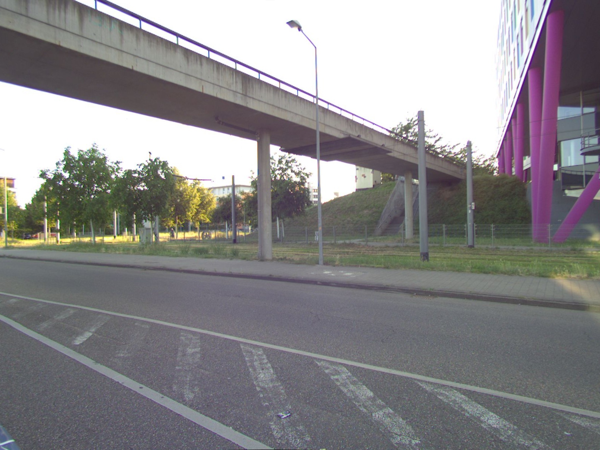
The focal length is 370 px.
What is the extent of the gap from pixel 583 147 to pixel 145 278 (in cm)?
3445

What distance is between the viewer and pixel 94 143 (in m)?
26.7

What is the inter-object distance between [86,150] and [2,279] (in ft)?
59.0

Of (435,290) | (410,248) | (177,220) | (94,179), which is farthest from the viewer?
(177,220)

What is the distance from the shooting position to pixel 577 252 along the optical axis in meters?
19.4

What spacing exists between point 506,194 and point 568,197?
436cm

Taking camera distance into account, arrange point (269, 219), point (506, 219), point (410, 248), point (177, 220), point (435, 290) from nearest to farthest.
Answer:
point (435, 290) → point (269, 219) → point (410, 248) → point (506, 219) → point (177, 220)

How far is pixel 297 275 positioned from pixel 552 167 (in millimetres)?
19319

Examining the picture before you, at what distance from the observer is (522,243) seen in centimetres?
2503

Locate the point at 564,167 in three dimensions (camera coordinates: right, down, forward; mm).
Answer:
(21625, -4559, 32376)

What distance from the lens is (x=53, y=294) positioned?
8.50 metres

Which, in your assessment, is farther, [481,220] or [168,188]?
[481,220]

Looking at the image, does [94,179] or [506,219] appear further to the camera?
[506,219]

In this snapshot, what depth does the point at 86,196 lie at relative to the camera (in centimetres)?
2664

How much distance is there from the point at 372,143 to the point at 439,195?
1931cm

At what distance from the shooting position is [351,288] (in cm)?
1011

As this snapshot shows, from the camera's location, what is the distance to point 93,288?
9.57m

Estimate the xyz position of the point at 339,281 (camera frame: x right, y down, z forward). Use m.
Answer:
(1.10, 1.54, 10.52)

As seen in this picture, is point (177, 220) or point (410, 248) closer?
point (410, 248)

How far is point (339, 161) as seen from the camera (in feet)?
85.4

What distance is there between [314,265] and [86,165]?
21.8 m

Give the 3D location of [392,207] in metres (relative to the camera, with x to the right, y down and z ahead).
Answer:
(10.03, -1.81, 41.96)

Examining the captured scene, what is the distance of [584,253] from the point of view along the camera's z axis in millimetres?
19220
